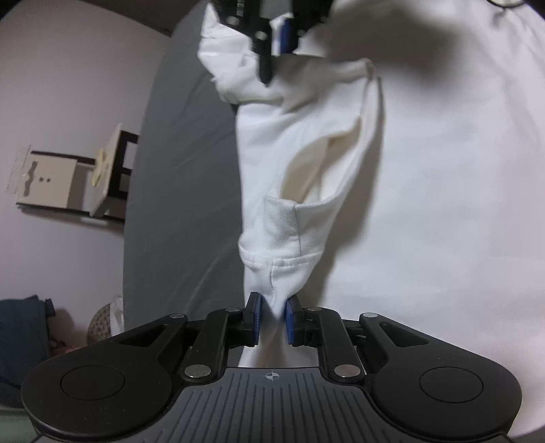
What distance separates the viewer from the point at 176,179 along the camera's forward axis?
36.3 centimetres

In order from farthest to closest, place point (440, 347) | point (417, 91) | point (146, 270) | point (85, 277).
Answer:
point (85, 277) → point (146, 270) → point (417, 91) → point (440, 347)

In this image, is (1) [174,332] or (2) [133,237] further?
(2) [133,237]

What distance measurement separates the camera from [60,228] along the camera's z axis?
3.601 ft

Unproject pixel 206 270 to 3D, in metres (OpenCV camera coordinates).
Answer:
(-0.077, 0.034, 0.288)

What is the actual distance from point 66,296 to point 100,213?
20.29 inches

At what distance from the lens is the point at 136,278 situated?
423 millimetres

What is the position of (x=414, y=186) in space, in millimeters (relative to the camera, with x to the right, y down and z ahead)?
(85, -33, 138)

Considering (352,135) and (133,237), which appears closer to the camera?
(352,135)

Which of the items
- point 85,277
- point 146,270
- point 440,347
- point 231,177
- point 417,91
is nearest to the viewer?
point 440,347

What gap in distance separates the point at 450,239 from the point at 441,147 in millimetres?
56

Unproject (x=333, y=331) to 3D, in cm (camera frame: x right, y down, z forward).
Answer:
(2.0, 3.1, 8.2)

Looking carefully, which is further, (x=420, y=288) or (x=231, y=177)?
(x=231, y=177)

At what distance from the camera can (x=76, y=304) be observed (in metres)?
1.112

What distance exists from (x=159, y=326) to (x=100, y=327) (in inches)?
59.37

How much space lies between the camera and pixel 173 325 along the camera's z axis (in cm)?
8.2

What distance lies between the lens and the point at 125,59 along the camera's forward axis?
4.821 feet

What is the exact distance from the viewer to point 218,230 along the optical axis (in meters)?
0.282

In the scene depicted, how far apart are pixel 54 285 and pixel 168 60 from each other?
1.275 m

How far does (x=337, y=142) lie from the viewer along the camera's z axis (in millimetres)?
142

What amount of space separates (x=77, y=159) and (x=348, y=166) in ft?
5.333

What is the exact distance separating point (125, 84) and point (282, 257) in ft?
6.996

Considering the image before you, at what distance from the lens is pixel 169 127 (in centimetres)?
41.8
